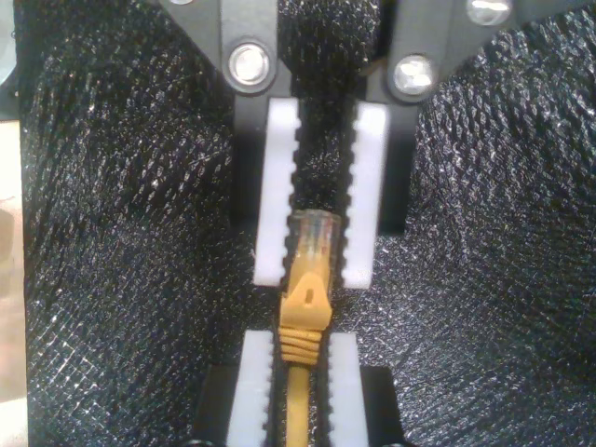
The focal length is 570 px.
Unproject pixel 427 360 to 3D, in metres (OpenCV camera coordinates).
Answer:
(0.086, 0.098, 0.399)

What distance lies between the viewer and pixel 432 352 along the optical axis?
39.9 cm

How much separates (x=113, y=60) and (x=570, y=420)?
41.6 centimetres

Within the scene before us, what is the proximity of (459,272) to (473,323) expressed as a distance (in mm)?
37

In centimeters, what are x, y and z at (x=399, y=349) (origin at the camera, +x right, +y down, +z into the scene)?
(6.6, 9.0, 40.0)

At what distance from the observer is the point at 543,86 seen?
419 mm

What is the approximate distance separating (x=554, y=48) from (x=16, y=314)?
1.450 ft

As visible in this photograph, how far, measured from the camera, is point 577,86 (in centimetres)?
41.8

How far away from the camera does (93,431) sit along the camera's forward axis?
39.9 cm

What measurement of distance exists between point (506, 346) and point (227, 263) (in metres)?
0.20

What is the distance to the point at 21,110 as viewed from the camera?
427 millimetres

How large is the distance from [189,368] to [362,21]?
0.28 meters

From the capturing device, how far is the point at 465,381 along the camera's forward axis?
15.61 inches

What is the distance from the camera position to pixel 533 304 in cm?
40.2

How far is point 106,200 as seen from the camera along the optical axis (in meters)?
0.42

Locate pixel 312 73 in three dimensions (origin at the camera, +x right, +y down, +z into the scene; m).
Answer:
(0.006, -0.110, 0.423)

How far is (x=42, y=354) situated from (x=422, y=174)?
0.30m

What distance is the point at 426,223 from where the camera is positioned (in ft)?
1.34
